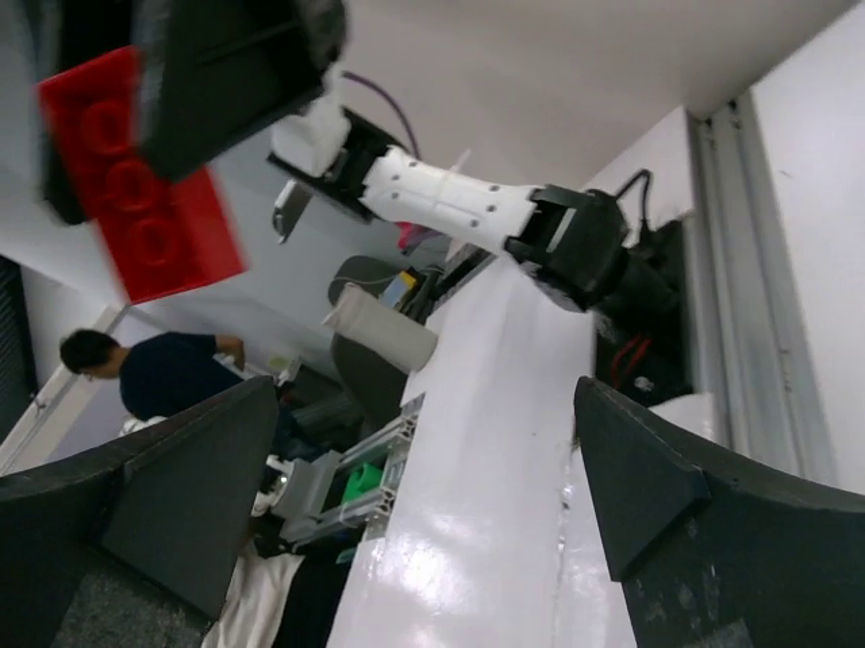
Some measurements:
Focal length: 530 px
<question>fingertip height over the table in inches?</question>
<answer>The drop is 10.2 in.</answer>
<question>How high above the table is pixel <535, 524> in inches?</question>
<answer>Its height is 0.0 in.</answer>
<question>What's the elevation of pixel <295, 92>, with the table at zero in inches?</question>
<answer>Its height is 13.0 in.</answer>
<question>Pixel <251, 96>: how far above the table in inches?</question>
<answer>Its height is 13.4 in.</answer>
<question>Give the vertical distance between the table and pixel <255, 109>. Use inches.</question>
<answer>It's 13.3 in up.</answer>
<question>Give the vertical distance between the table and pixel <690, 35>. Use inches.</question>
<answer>Its height is 2.4 in.</answer>
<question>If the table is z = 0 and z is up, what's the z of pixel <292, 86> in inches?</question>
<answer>Its height is 13.1 in.</answer>
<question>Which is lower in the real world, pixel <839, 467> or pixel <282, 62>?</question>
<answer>Pixel <839, 467> is lower.</answer>
